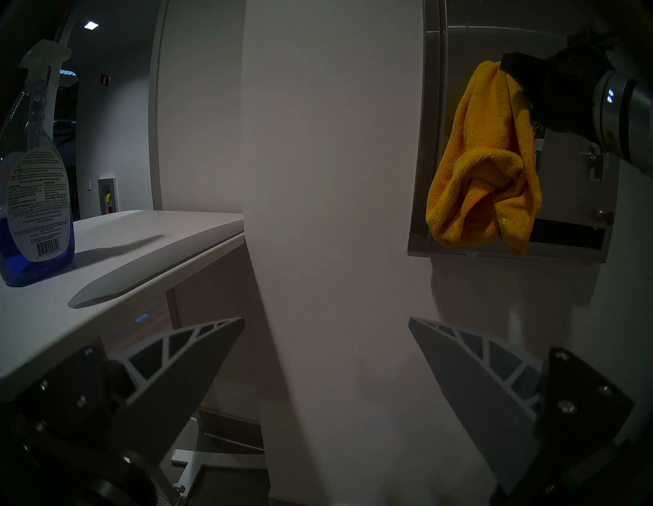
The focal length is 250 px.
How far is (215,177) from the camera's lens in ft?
2.247

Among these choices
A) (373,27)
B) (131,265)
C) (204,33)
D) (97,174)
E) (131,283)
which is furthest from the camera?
(97,174)

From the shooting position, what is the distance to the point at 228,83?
0.606m

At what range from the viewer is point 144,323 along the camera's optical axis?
6.142 ft

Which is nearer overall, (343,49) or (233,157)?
(343,49)

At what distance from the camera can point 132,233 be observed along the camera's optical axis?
1.280 ft

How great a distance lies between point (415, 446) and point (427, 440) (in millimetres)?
34

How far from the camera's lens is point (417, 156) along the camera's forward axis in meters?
0.346

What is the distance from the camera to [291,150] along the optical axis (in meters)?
0.383

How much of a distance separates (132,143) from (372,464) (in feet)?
10.986

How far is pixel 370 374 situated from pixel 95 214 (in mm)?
3890

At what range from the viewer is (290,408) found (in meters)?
0.534

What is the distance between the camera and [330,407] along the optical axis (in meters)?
0.511

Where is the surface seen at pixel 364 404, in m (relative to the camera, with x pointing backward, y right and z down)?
(-0.493, 0.082, 0.313)

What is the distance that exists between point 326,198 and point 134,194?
308.7 centimetres

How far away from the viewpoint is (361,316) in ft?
1.450

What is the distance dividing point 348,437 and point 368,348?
254 mm

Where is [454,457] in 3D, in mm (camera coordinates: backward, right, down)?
(-501, 310, 488)

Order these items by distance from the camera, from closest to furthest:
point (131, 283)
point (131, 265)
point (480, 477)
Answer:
point (131, 283)
point (131, 265)
point (480, 477)

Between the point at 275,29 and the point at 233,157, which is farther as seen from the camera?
the point at 233,157

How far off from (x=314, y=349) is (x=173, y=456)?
3.283 feet

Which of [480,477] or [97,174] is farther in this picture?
[97,174]

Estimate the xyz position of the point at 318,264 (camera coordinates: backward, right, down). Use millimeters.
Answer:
(-428, -11, 18)
